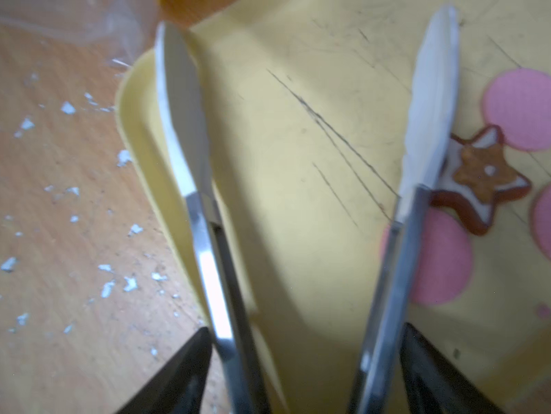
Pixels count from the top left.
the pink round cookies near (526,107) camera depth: 10.8 centimetres.
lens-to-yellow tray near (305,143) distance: 12.3 centimetres.
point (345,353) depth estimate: 10.1 centimetres.
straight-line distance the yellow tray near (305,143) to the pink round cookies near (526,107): 11.9 centimetres.
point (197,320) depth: 11.6 centimetres.
